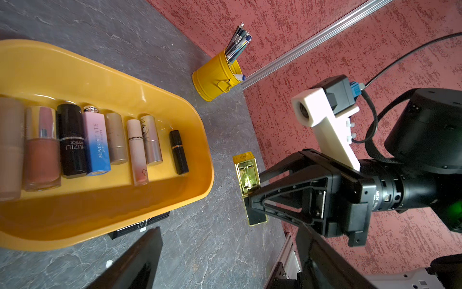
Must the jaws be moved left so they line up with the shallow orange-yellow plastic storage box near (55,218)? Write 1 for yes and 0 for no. 1
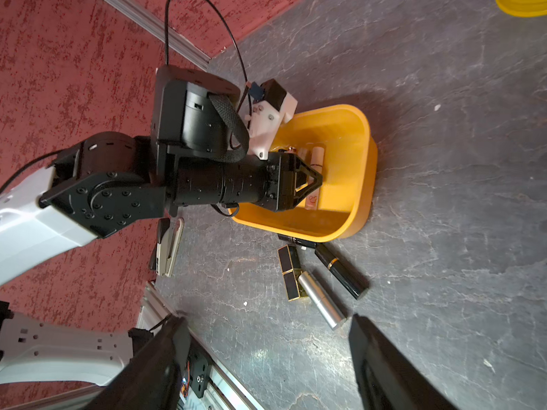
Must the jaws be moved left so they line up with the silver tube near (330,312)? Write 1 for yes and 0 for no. 0
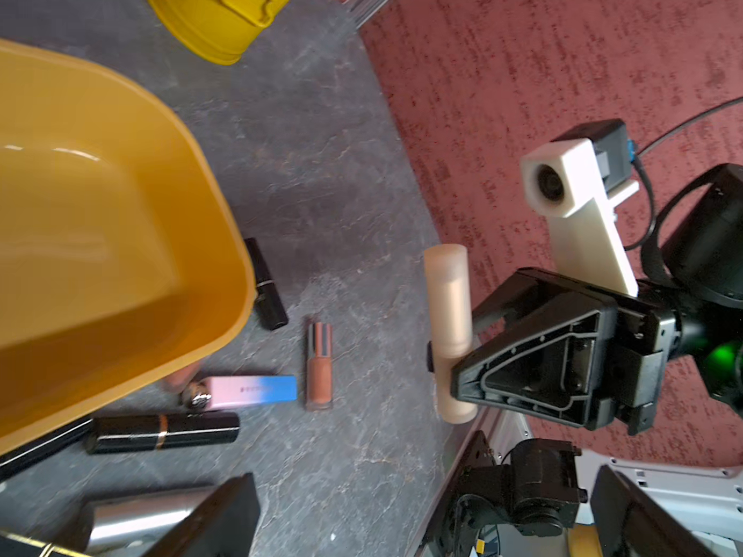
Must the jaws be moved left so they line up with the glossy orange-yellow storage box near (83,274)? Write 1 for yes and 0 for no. 1
